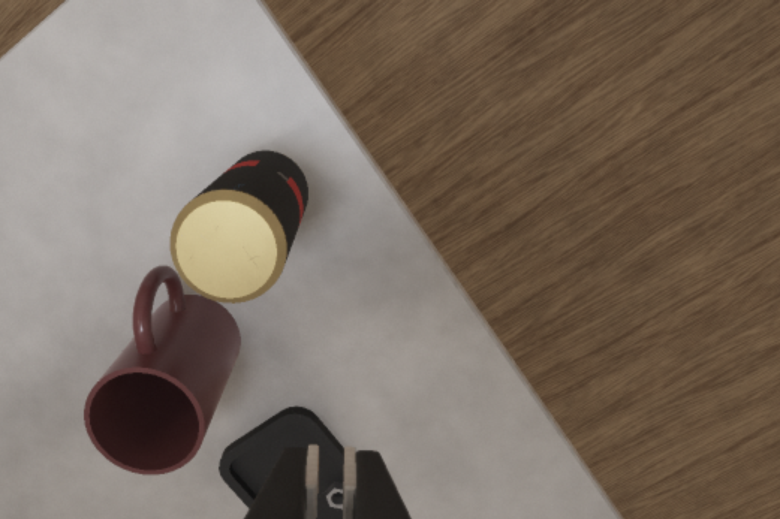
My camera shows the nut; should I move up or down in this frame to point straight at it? down
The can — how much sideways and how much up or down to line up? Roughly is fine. left: 4 cm / up: 1 cm
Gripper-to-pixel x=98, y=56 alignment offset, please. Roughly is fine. left: 15 cm / up: 8 cm
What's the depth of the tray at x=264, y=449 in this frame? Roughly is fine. approximately 47 cm
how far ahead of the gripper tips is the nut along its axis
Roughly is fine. approximately 27 cm
